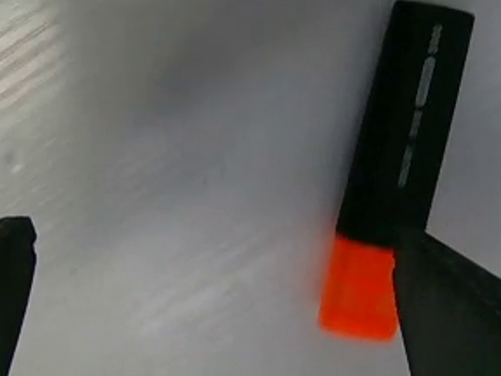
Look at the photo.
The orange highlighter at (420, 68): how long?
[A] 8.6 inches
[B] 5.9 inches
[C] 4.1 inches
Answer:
C
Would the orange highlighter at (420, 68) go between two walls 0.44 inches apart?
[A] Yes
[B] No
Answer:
B
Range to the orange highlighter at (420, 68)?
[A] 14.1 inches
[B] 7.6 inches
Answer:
B
